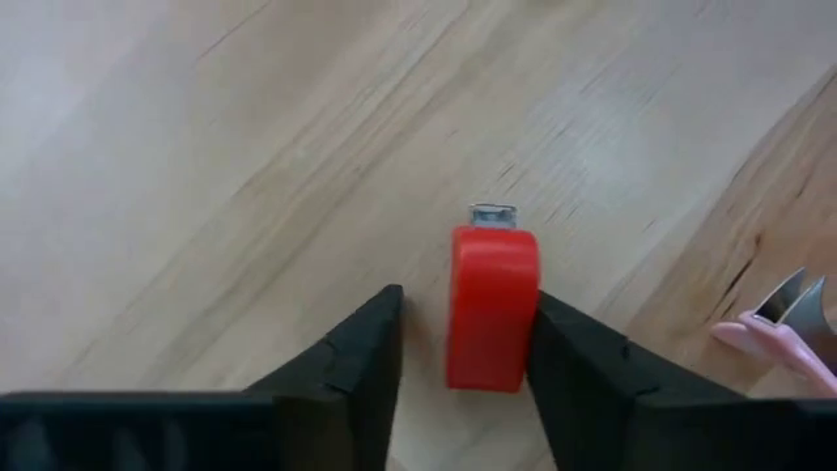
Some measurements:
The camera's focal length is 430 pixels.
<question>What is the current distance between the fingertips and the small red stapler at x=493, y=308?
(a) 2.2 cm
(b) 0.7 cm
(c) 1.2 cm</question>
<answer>(a)</answer>
